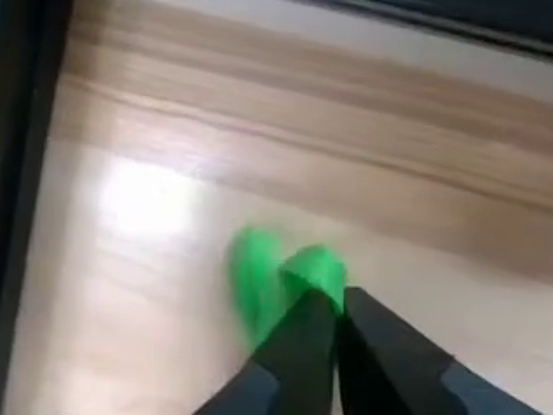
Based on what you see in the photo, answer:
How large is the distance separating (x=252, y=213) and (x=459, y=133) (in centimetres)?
4.2

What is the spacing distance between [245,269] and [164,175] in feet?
0.084

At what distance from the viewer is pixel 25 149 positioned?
117 mm

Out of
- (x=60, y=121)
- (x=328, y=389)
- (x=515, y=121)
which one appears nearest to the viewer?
(x=328, y=389)

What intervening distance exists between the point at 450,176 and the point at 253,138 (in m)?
0.038

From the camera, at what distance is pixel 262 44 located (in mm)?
108

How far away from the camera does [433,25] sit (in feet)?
0.316

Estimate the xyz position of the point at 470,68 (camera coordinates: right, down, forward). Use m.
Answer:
(0.034, -0.024, 0.099)

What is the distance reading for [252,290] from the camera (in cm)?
11.3

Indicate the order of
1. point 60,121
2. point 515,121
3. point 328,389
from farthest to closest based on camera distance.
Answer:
1. point 60,121
2. point 515,121
3. point 328,389

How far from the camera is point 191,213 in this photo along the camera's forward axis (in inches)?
4.61

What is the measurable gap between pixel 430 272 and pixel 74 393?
86 millimetres

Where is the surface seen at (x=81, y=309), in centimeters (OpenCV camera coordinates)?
(-4.4, 2.3, 12.7)

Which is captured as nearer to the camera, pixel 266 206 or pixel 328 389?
pixel 328 389

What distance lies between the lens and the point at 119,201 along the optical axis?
121 millimetres

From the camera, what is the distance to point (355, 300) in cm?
9.7

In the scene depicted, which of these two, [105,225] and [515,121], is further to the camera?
[105,225]

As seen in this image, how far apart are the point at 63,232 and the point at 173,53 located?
0.153 ft

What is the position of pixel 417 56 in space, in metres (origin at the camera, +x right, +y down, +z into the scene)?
(0.025, -0.027, 0.101)

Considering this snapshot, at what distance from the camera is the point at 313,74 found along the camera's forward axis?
0.348 feet

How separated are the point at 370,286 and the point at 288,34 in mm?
51

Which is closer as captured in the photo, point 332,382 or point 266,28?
point 332,382

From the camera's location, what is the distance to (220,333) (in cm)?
11.9
